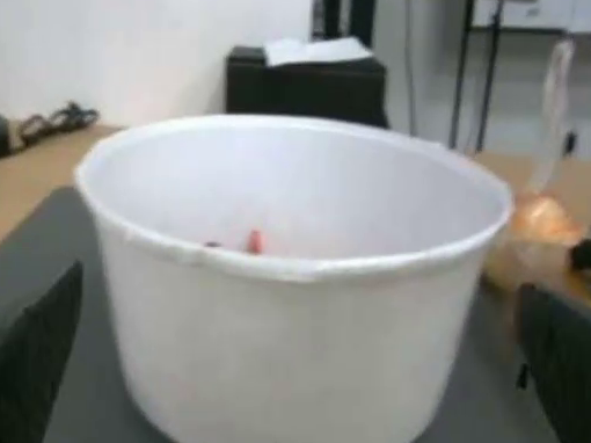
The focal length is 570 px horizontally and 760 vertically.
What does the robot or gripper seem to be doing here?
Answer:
Probably reaching for the container or its contents
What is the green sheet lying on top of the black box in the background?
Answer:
The sheet is white, not green; it looks like paper or tissue.
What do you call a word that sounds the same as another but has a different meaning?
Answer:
A homophone
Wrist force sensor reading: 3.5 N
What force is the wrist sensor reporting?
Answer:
3.5 N
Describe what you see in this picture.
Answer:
A white round container with something red inside sits on a dark surface between two black gripper fingers, with a black box and a pale wall in the background.
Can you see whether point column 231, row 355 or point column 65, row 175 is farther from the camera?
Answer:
Point column 65, row 175
